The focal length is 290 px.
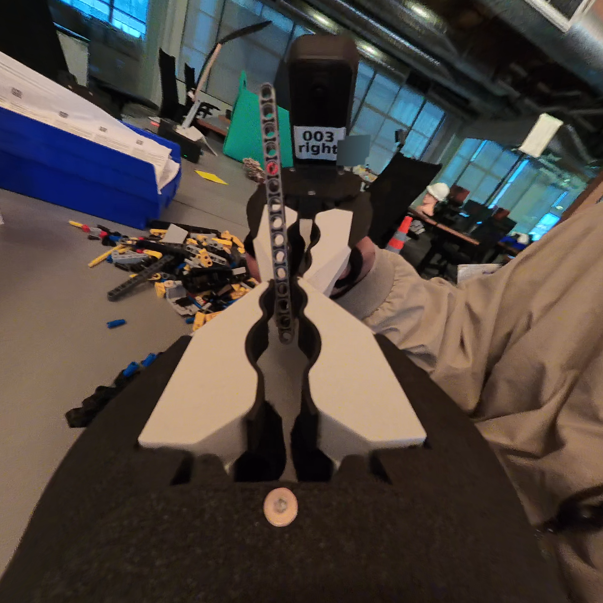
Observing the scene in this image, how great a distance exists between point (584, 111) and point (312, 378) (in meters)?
6.248

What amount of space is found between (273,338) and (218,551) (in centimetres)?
30.7

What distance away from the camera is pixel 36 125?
12.89 inches

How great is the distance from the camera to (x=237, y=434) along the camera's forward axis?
0.067m

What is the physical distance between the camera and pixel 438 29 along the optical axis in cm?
413.6

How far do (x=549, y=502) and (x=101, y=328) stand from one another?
0.458m

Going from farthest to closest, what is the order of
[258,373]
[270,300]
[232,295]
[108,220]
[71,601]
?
[108,220]
[232,295]
[270,300]
[258,373]
[71,601]

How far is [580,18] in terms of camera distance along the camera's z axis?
2882mm

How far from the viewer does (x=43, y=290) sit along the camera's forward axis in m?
0.260

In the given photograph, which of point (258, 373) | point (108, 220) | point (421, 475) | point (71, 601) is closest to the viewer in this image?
point (71, 601)

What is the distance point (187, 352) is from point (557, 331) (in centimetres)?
40.0

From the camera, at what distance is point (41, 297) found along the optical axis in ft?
0.828

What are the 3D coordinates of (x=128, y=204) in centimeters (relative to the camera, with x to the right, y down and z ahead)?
(-24.9, -13.9, 40.1)

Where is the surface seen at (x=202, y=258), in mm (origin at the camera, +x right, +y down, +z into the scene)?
(-131, -57, 371)

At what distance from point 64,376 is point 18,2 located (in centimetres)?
148.5

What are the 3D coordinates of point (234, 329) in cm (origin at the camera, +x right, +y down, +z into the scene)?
(-2.3, 0.9, 9.6)

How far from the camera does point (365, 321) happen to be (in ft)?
1.245

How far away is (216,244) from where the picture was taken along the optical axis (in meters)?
0.412

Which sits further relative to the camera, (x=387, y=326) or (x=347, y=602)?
(x=387, y=326)

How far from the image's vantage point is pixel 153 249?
355 mm

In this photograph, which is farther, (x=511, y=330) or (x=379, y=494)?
(x=511, y=330)

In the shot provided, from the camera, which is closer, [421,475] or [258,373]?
[421,475]

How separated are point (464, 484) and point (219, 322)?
3.13 inches
